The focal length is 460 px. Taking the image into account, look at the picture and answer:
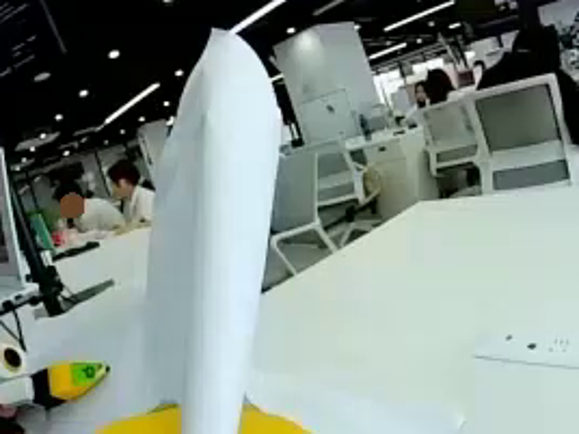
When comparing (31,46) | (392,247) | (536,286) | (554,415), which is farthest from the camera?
(392,247)

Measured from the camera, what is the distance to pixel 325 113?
5.73m

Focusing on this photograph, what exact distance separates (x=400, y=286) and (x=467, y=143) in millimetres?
3181

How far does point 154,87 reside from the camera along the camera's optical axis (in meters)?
5.13

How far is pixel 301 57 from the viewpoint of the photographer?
5.78 m

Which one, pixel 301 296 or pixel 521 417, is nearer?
pixel 521 417

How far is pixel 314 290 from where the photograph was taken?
30.07 inches

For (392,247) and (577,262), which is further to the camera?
(392,247)

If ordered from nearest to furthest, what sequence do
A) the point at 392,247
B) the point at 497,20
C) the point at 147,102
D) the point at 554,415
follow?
the point at 554,415, the point at 392,247, the point at 497,20, the point at 147,102

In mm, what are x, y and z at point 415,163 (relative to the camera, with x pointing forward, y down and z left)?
(3586, -425, -1036)

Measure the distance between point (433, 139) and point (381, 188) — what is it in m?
0.60

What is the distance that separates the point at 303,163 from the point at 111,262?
3.783 ft

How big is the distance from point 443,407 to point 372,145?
340.7cm

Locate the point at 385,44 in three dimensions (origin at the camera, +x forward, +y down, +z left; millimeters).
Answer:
(5840, -2321, -1388)

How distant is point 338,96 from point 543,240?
17.076 ft

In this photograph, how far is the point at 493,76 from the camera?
1836mm

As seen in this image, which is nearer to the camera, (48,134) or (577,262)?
(577,262)

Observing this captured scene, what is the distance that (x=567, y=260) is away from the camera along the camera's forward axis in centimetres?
54.1

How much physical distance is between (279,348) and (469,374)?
0.27m

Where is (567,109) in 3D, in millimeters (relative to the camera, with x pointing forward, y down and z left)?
(1629, -429, -1197)

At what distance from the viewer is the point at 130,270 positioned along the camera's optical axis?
6.726ft

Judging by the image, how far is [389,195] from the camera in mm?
3673

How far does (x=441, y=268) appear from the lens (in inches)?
26.61
